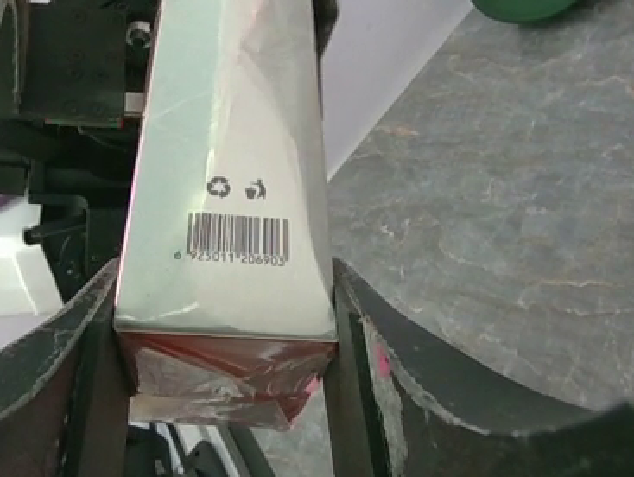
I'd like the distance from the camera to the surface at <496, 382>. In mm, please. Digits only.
86
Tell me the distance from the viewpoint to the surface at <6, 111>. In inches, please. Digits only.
9.6
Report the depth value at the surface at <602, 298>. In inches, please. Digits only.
19.3
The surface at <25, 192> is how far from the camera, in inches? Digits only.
13.5
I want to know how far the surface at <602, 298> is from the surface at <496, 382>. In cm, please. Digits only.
44.0
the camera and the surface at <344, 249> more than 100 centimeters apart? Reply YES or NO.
NO.
